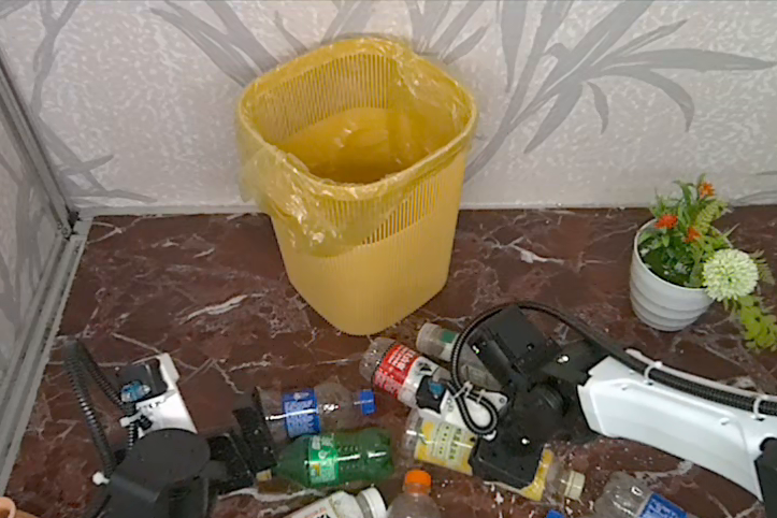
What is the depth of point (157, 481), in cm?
55.6
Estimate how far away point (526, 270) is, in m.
1.159
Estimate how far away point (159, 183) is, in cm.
123.7
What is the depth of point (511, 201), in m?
1.261
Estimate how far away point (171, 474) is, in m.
0.563
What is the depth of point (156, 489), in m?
0.550
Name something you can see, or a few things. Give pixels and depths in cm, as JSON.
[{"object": "white flower pot", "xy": [668, 304], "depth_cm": 102.4}, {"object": "artificial green flowering plant", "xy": [686, 239], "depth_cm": 99.1}]
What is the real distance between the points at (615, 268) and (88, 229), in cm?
80.5
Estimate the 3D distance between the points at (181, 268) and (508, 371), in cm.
59.9
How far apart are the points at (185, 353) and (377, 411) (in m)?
0.283
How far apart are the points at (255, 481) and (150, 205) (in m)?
0.694
